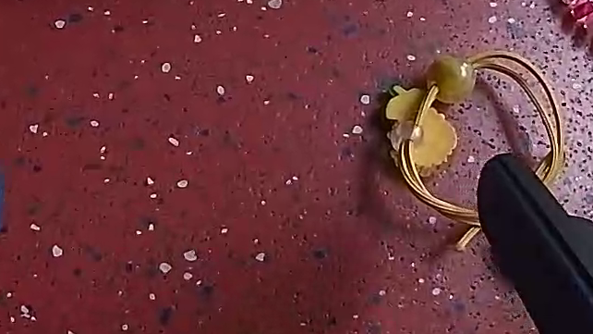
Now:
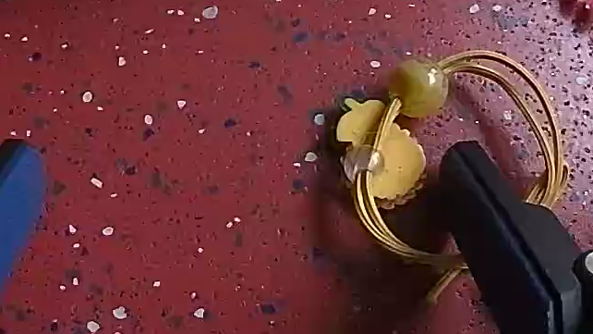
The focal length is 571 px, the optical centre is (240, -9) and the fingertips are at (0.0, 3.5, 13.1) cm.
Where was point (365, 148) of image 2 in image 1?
[409, 124]
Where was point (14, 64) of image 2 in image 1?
[97, 34]
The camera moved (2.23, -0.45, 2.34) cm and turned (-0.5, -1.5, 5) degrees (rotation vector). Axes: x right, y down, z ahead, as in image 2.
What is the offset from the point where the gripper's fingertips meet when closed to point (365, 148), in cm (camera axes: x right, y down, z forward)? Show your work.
In image 1: (409, 124)
Lens distortion: small
Without the rotation = (409, 124) rotated by (0.5, 1.5, -5) degrees = (436, 104)
Shift in x = 436 - 365 = 71 px
Pixels from centre = 436 - 240 = 196 px
Depth = (focal length * move right - pixels from centre * move ahead) / shift = (571 * 2.23 - 196 * 2.34) / 71 = (1273.33 - 458.64) / 71 = 814.69 / 71 = 11.5 cm
Right of the camera ~ 2.6 cm
Down from the camera ~ 3.3 cm
From the fingertips = (right, down, depth) - fingertips = (2.6, 3.3, 11.5) - (0.0, 3.5, 13.1) = (2.6, -0.2, -1.6) cm
Between the fingers? maybe
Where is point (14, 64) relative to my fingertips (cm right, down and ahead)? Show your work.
In image 1: (97, 34)
Lens distortion: too large to triangulate
Depth ~ 13.7 cm
Right of the camera ~ -5.8 cm
Down from the camera ~ 1.8 cm
From the fingertips = (right, down, depth) - fingertips = (-5.8, 1.8, 13.7) - (0.0, 3.5, 13.1) = (-5.8, -1.7, 0.6) cm
Between the fingers? no
